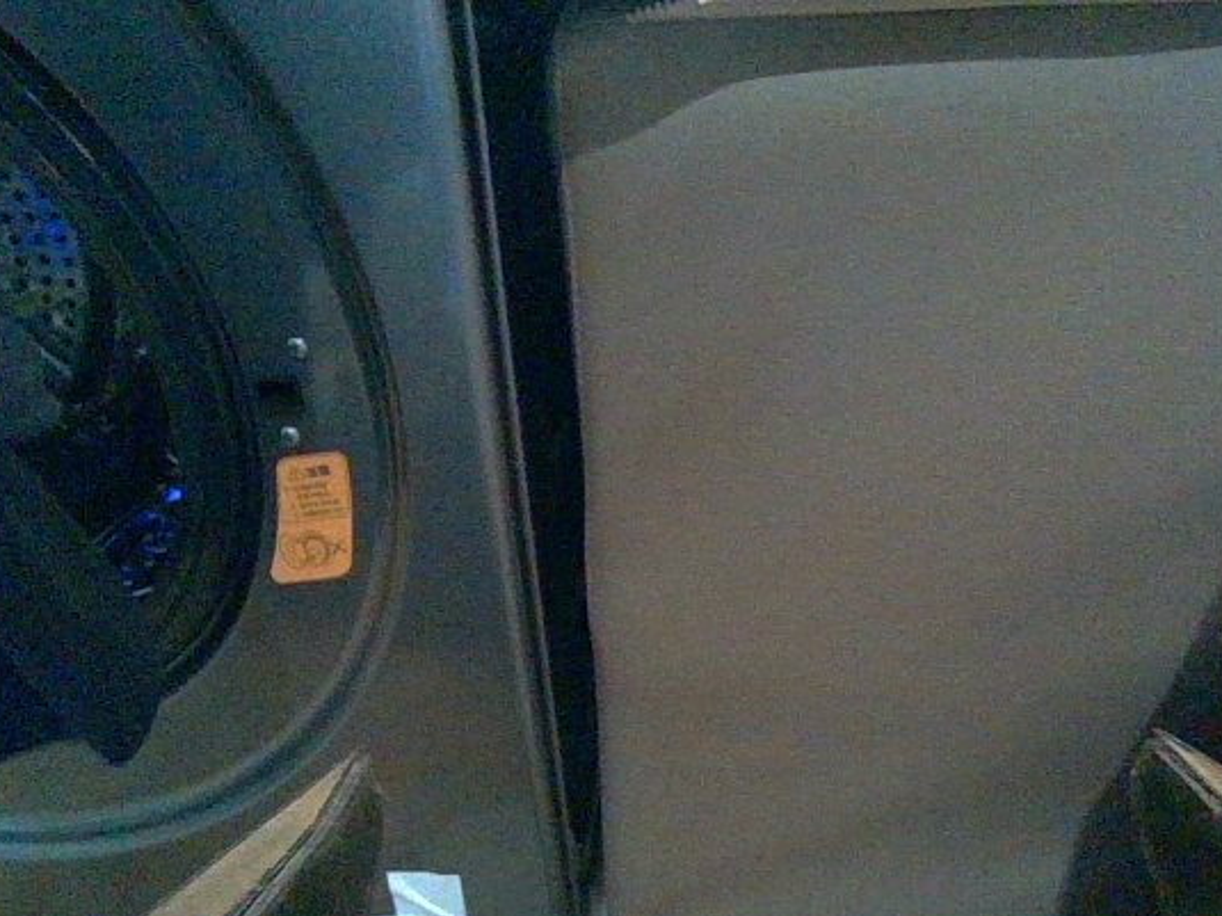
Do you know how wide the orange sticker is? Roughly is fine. 0.03 m
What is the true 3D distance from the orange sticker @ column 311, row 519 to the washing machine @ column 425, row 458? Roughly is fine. 0.06 m
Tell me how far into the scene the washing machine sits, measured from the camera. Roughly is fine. 0.39 m
